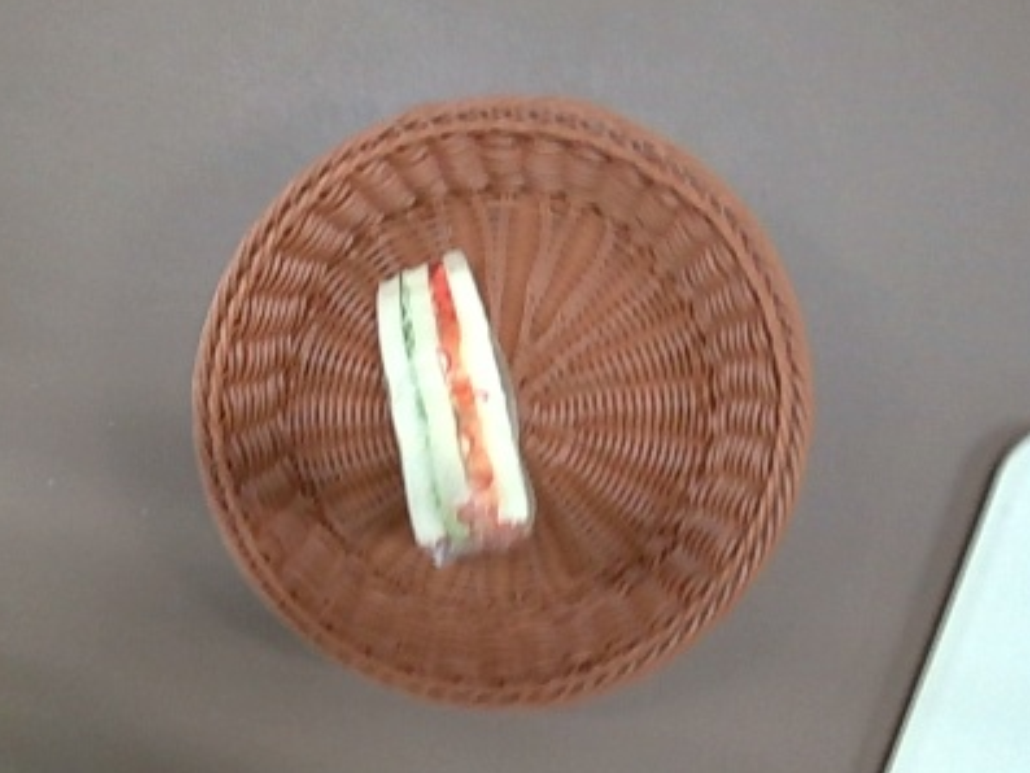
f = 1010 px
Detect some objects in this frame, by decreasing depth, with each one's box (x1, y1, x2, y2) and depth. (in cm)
- brown wicker basket: [195, 99, 809, 706]; 50.7 cm
- wrapped sandwich: [376, 252, 532, 565]; 41.8 cm

